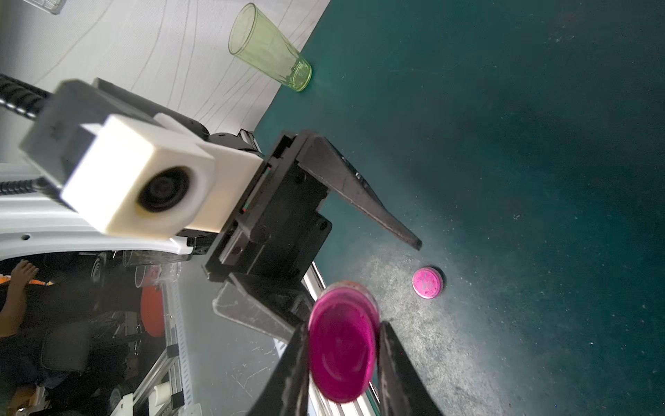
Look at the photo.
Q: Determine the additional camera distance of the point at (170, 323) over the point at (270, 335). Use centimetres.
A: 54.7
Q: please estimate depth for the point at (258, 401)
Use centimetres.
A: 6.3
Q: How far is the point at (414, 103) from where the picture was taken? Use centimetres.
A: 33.5
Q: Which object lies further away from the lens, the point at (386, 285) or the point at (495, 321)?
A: point at (386, 285)
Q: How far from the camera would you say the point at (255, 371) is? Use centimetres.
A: 43.3
